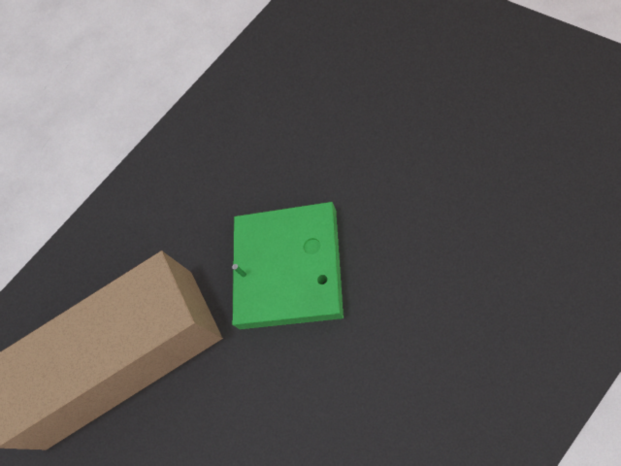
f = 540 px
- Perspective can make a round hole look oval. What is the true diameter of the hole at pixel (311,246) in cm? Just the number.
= 1.4
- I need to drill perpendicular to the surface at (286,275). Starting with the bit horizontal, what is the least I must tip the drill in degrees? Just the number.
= 90
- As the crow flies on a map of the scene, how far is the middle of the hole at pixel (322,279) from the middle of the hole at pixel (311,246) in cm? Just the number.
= 2.9
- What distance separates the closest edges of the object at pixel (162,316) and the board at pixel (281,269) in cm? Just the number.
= 1.5
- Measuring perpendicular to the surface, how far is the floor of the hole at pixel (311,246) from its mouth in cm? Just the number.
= 0.3
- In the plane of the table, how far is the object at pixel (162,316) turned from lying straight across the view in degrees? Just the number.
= 29
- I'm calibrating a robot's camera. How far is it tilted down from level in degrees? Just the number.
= 63
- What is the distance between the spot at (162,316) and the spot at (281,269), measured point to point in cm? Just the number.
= 9.4
